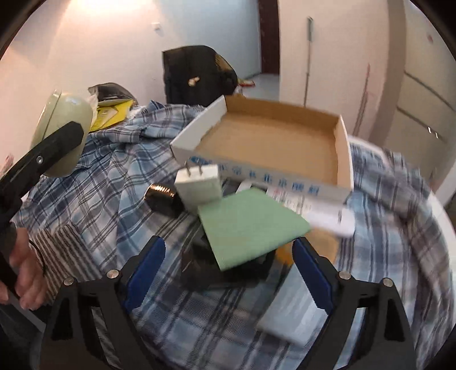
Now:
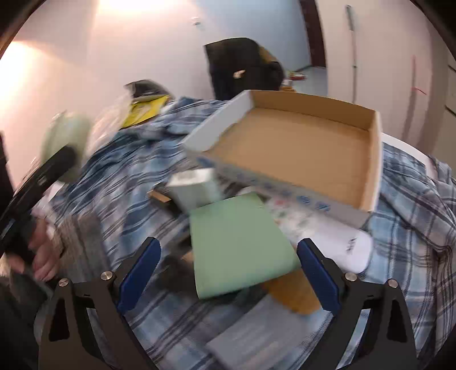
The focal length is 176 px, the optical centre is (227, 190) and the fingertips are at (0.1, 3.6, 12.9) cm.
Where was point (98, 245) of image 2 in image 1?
[87, 259]
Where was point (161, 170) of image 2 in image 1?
[146, 172]
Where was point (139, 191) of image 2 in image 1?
[127, 194]
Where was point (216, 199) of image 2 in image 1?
[221, 193]
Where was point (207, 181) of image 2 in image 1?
[216, 176]
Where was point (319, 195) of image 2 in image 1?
[310, 181]
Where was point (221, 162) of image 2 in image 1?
[218, 159]
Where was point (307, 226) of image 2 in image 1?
[303, 206]
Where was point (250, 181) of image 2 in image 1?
[247, 175]
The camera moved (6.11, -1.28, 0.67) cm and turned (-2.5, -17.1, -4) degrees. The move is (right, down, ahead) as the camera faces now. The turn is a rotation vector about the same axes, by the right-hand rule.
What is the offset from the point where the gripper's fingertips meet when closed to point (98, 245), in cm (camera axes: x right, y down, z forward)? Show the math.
In image 1: (87, 259)
Lens distortion: large, but it has little effect on this depth
Corrected for the turn = (87, 259) rotated by (2.5, 17.1, 4) degrees = (156, 233)
Shift in x = 156 - 98 = 58 px
Pixels from centre = 156 - 227 = -71 px
Depth = (focal length * move right - pixels from centre * move ahead) / shift = (176 * 6.11 - (-71) * 0.67) / 58 = (1075.36 - (-47.57)) / 58 = 1122.93 / 58 = 19.4 cm
Right of the camera ≈ -18.7 cm
Down from the camera ≈ 8.1 cm
Offset = (right, down, depth) - fingertips = (-18.7, 8.1, 19.4) - (0.1, 3.6, 12.9) = (-18.8, 4.5, 6.5) cm
Between the fingers? no
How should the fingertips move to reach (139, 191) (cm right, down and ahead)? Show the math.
In image 1: (127, 194)
Lens distortion: large, but it has little effect on this depth
Corrected for the turn = (127, 194) rotated by (2.5, 17.1, 4) degrees = (188, 182)
Shift in x = 188 - 139 = 49 px
Pixels from centre = 188 - 227 = -39 px
Depth = (focal length * move right - pixels from centre * move ahead) / shift = (176 * 6.11 - (-39) * 0.67) / 49 = (1075.36 - (-26.13)) / 49 = 1101.49 / 49 = 22.5 cm
Right of the camera ≈ -12.4 cm
Down from the camera ≈ 0.2 cm
Offset = (right, down, depth) - fingertips = (-12.4, 0.2, 22.5) - (0.1, 3.6, 12.9) = (-12.5, -3.4, 9.6) cm
Between the fingers? no
